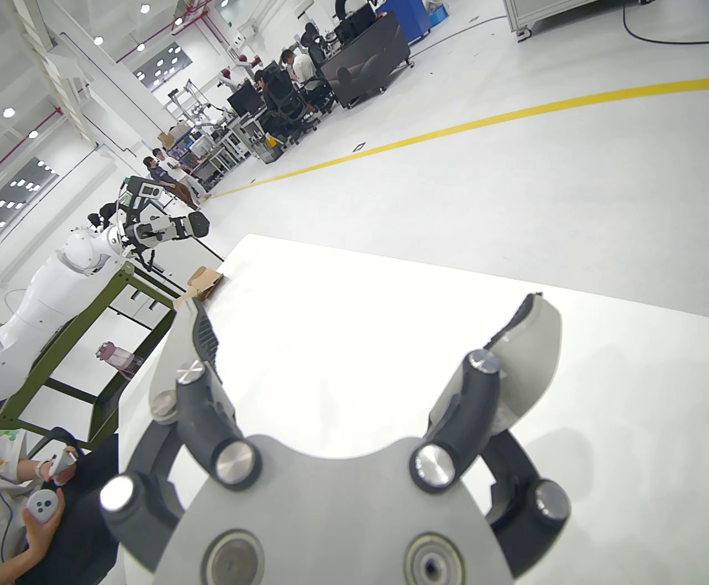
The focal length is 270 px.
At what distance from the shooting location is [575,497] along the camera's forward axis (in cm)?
15.2

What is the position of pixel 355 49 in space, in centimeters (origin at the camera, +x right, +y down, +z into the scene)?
(6.9, -251.8, 279.7)

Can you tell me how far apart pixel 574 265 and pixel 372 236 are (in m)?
0.996

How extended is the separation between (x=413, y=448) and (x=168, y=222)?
0.616 meters

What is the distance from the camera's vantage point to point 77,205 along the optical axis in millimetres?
4972

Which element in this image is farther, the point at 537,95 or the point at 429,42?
the point at 429,42

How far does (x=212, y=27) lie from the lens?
558.8cm

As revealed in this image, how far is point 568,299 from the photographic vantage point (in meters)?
0.224

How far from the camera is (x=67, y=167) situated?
494.6cm

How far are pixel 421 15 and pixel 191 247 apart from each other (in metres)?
4.394

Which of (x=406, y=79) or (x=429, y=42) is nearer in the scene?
(x=406, y=79)

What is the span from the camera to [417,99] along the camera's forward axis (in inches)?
101.49

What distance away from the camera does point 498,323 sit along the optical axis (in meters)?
0.249

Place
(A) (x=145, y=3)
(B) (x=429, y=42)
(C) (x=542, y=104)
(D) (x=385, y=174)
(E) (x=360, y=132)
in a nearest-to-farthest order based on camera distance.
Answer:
(C) (x=542, y=104)
(D) (x=385, y=174)
(E) (x=360, y=132)
(B) (x=429, y=42)
(A) (x=145, y=3)

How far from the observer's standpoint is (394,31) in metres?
2.794

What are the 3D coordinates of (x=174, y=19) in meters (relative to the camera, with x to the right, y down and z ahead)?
(-3.836, -5.676, 5.254)

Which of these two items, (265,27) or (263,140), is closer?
(263,140)

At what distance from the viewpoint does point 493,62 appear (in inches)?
85.47

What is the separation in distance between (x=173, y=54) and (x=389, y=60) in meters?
5.719

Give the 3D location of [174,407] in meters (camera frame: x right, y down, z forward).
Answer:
(-0.051, 0.038, 0.073)

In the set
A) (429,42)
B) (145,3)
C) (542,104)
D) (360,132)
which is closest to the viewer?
(542,104)

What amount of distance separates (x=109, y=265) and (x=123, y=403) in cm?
37.9

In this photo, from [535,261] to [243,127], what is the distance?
4.164 metres
